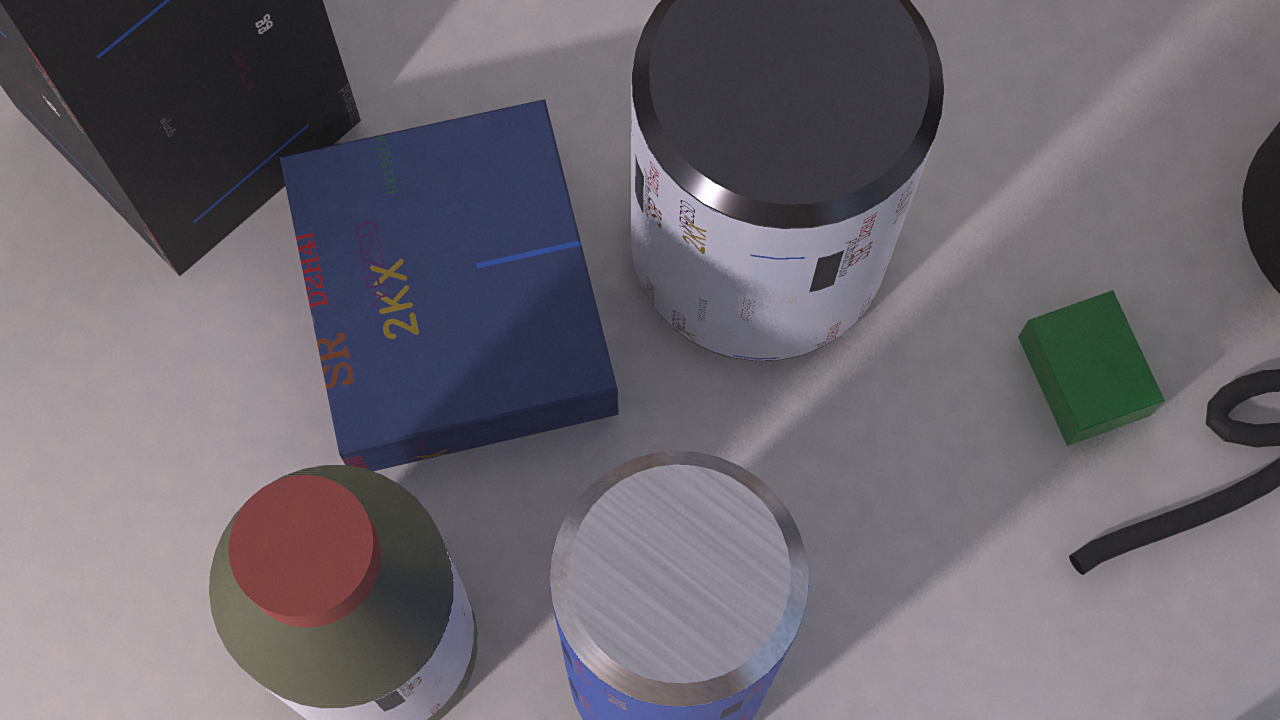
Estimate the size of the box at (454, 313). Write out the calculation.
Physical span ~ 9.2 cm
Opposite edges: (414, 127), (483, 445)
Apparent span = sqrt((483 - 414)**2 + (445 - 127)**2) = 325 px
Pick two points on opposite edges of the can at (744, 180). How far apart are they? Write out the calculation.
Physical span ~ 7.4 cm
Opposite edges: (631, 180), (918, 180)
Apparent span = 918 - 631 = 287 px
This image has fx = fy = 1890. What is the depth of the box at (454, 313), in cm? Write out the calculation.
Distance = focal length * physical span / apparent span = 1890 * 9.2 / 325 = 53.5 cm
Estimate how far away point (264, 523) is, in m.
0.39
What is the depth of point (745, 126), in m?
0.44
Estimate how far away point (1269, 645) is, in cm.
51.4
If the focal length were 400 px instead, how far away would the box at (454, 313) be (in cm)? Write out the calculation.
Distance = focal length * physical span / apparent span = 400 * 9.2 / 325 = 11.3 cm
